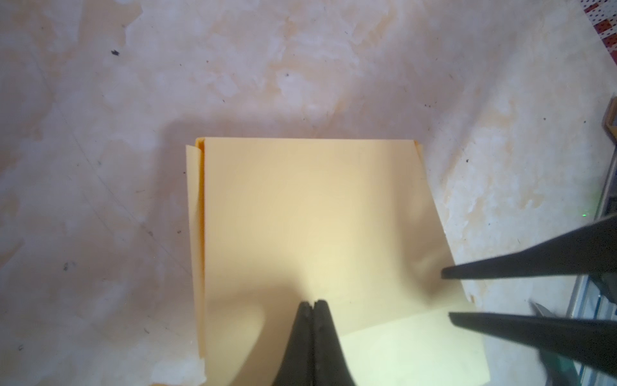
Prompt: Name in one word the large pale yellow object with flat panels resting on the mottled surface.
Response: box

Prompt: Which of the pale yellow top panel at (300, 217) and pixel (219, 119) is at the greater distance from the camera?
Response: Pixel (219, 119)

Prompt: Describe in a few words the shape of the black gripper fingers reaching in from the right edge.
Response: long, tapering to narrow tips

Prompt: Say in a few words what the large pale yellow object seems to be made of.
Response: cardboard or stiff paper

